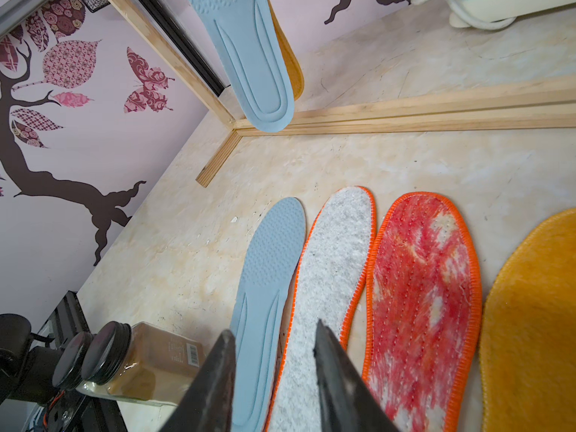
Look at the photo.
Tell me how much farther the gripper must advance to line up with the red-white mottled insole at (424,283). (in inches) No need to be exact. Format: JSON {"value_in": 3}
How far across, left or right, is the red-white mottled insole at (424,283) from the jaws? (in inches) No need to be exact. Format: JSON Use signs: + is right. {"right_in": 4}
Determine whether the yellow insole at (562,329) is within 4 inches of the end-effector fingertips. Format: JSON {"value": false}
